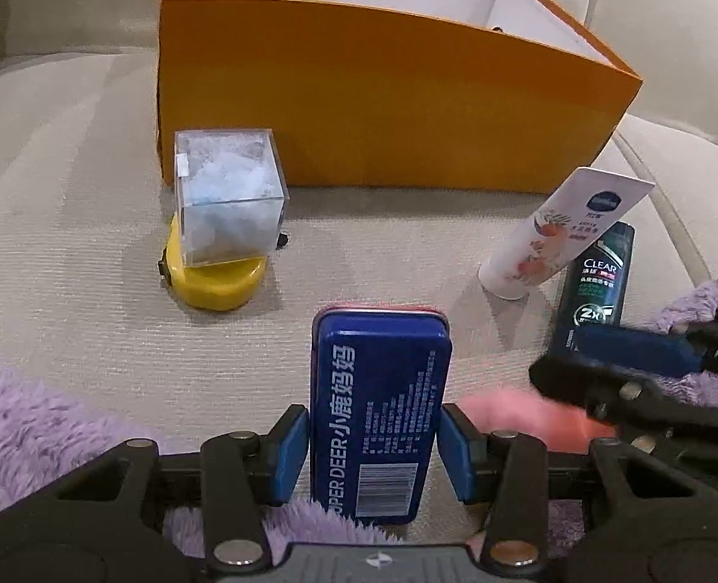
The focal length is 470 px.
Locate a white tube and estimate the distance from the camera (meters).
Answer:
[559,234], 0.221 meters

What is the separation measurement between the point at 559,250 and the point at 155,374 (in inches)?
8.27

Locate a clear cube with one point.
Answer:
[229,199]

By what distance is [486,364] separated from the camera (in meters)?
0.250

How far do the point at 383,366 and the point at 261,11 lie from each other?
0.154 metres

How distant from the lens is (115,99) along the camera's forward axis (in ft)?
0.993

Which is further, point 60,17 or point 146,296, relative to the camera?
point 60,17

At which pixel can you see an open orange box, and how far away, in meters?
(376, 117), 0.244 meters

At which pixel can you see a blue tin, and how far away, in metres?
[380, 413], 0.129 metres

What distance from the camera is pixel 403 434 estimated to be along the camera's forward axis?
0.132 metres

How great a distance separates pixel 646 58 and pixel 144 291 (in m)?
0.661

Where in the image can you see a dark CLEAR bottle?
(596, 281)

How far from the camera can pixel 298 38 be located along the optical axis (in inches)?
7.39

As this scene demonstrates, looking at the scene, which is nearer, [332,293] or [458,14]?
[332,293]

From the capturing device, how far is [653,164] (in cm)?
46.6

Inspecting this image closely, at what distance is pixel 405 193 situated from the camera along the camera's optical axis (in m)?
0.304

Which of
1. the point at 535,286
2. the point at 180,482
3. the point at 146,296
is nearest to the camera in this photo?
the point at 180,482

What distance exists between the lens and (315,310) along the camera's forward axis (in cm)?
24.0

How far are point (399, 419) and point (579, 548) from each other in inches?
3.04

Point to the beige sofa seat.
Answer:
(31, 237)

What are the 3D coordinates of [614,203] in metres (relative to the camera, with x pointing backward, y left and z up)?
(-0.207, -0.126, 0.044)

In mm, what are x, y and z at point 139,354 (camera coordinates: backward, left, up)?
(-204, 103, -29)

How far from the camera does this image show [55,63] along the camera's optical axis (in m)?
0.318
